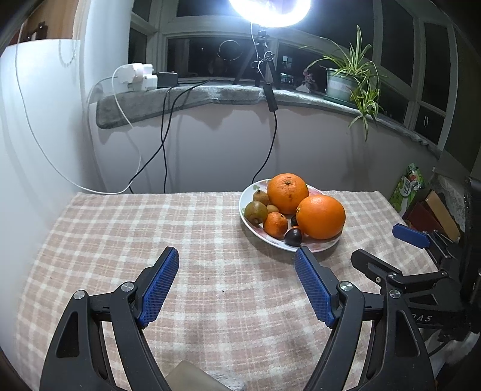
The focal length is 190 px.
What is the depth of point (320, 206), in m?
0.23
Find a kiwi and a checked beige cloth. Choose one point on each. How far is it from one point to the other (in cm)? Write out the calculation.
Kiwi: at (256, 212), depth ≈ 25.6 cm
Checked beige cloth: at (237, 314), depth ≈ 18.3 cm
Gap across the image ≈ 11.6 cm
Depth gap = 25.6 - 18.3 = 7.3 cm
Distance = √(gap across the image² + depth gap²) = √(11.6² + 7.3²) = 13.7 cm
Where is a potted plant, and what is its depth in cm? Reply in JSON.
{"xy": [353, 82], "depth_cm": 39.5}
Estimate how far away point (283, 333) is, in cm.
16.2
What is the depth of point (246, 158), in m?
0.49
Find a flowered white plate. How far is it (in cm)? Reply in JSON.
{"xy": [314, 244], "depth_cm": 24.4}
